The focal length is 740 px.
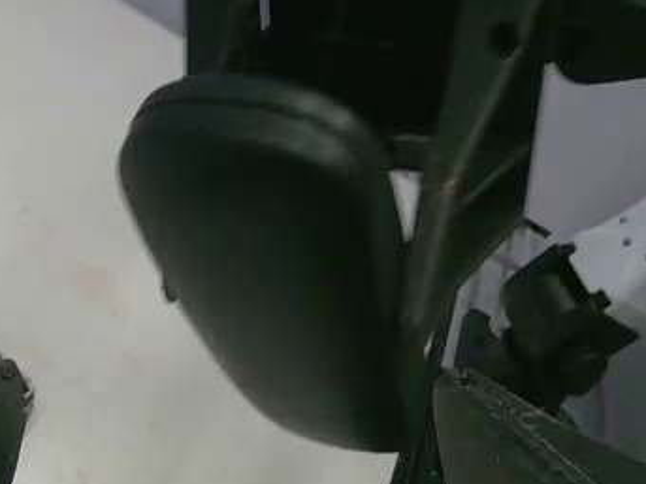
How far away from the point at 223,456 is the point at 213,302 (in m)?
0.309

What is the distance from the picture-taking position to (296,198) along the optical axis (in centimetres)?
14.8

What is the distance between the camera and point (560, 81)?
767 mm

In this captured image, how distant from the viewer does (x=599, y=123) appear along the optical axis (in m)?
0.777

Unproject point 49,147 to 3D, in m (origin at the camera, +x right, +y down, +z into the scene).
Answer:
(-0.221, -0.076, 0.586)

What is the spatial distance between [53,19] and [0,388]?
66.9 centimetres

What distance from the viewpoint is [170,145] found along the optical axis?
147 mm

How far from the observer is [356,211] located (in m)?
0.150

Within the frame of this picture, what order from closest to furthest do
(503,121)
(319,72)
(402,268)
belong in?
1. (402,268)
2. (503,121)
3. (319,72)

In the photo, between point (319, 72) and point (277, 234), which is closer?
point (277, 234)

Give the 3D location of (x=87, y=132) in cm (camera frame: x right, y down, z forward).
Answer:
(-20.1, -9.2, 62.1)

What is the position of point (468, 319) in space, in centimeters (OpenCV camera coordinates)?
(12.7, 6.9, 66.3)

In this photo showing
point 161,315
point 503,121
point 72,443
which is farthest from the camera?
point 161,315

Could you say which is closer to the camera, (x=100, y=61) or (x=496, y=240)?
(x=496, y=240)

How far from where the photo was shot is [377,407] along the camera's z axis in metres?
0.203

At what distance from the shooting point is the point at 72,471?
15.91 inches

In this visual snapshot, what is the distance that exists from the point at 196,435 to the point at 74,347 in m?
0.098

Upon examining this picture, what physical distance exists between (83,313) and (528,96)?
1.191ft

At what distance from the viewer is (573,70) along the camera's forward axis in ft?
1.015

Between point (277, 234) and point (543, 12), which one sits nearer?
point (277, 234)

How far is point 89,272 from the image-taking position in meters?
0.514

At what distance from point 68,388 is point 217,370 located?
0.106 metres

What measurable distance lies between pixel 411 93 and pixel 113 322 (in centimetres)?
32.5
